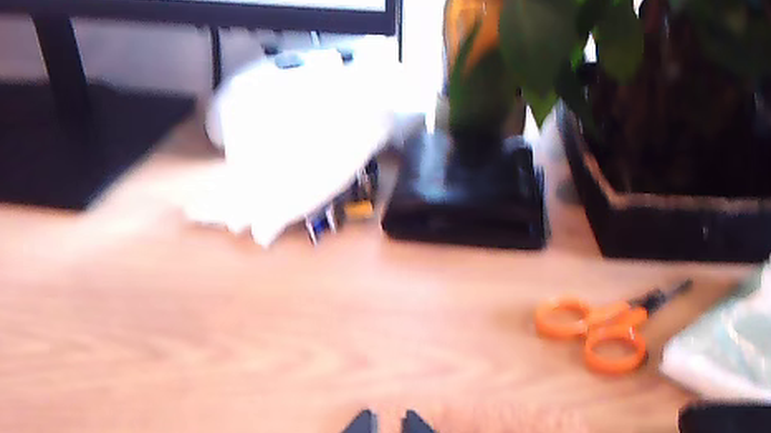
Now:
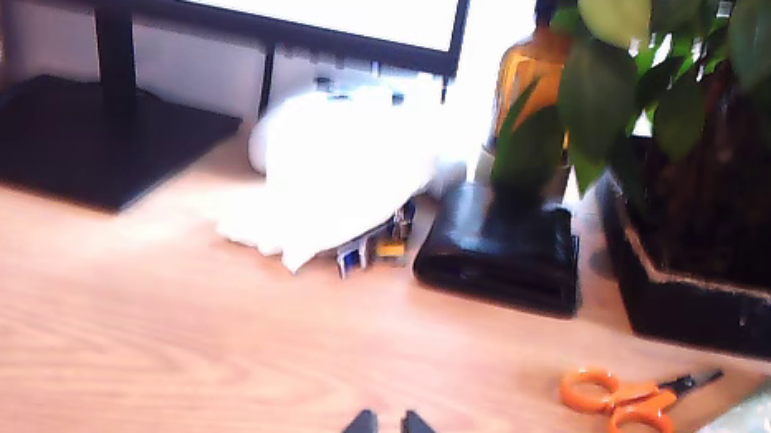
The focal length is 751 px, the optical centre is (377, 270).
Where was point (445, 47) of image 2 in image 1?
[381, 6]
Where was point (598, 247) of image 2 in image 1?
[562, 176]
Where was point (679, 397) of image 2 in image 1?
[649, 312]
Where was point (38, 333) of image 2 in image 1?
[24, 341]
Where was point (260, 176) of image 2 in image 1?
[220, 154]
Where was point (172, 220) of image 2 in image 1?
[141, 212]
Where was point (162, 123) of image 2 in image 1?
[118, 115]
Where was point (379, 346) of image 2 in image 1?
[357, 306]
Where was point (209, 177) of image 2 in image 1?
[171, 161]
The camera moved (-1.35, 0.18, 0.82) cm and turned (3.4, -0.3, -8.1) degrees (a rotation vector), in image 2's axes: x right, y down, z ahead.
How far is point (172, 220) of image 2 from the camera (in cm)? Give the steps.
Match in image 1: (141, 212)
Lens distortion: small
Without the rotation = (141, 212) rotated by (-3.4, 0.3, 8.1) degrees = (154, 224)
Disparity in x = 154 − 172 = -18 px
Pixels from centre = 154 − 377 = -223 px
Depth = (focal length × move right − pixels from centre × move ahead) / disparity = (751 × (-1.35) − (-223) × 0.82) / (-18) = (-1013.85 − (-182.86)) / (-18) = -830.99 / (-18) = 46.2 cm
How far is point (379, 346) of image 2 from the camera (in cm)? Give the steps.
Match in image 1: (357, 306)
Lens distortion: small
Without the rotation = (357, 306) rotated by (-3.4, 0.3, 8.1) degrees = (353, 348)
Disparity in x = 353 − 379 = -26 px
Pixels from centre = 353 − 377 = -24 px
Depth = (focal length × move right − pixels from centre × move ahead) / disparity = (751 × (-1.35) − (-24) × 0.82) / (-26) = (-1013.85 − (-19.68)) / (-26) = -994.17 / (-26) = 38.2 cm
